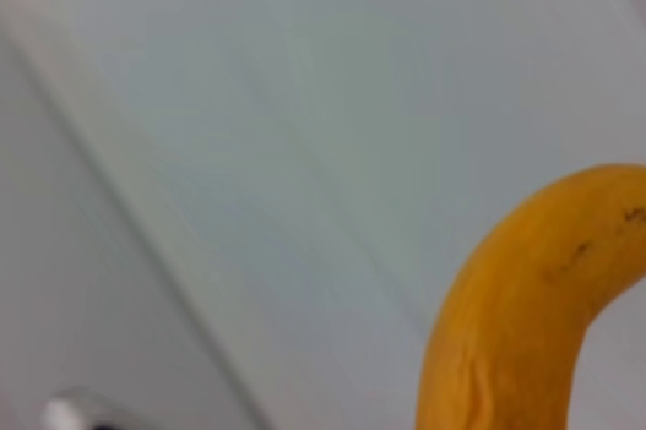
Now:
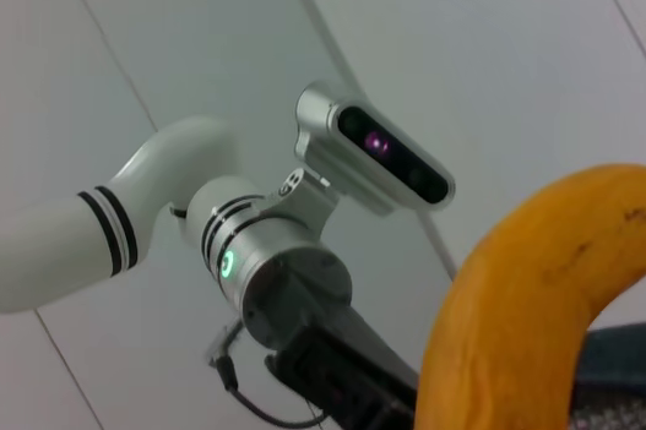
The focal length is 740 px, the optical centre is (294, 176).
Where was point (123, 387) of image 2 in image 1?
out of view
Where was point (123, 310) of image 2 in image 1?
out of view
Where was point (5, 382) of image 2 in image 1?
out of view
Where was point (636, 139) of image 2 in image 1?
[362, 331]
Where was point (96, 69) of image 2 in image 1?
out of view
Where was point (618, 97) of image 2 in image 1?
[343, 297]
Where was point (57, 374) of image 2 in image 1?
out of view
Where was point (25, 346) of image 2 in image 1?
out of view
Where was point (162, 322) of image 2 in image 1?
out of view
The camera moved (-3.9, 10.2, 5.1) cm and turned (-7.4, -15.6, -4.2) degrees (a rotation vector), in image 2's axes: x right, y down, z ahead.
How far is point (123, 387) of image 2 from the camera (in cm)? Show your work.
Match in image 1: out of view, so can't triangulate
Estimated depth ≈ 133.5 cm
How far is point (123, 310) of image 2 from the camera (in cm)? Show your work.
Match in image 1: out of view, so can't triangulate
Estimated depth ≈ 134.1 cm
